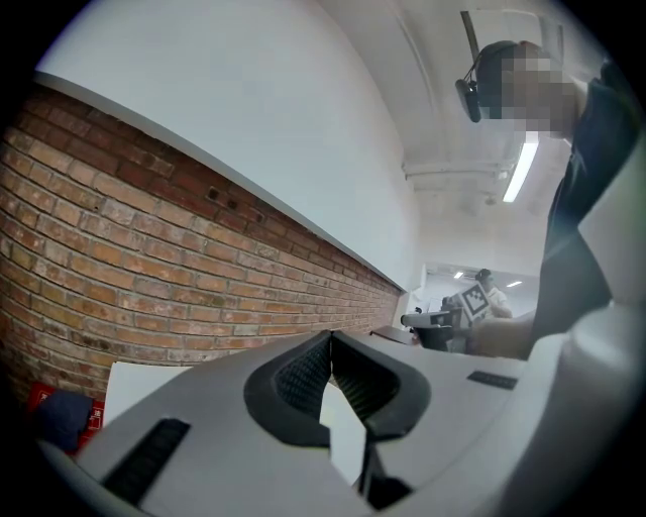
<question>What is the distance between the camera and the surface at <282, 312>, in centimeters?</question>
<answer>72.3 cm.</answer>
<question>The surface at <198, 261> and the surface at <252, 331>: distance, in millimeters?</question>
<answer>382 mm.</answer>
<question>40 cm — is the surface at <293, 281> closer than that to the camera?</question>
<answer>Nope.</answer>
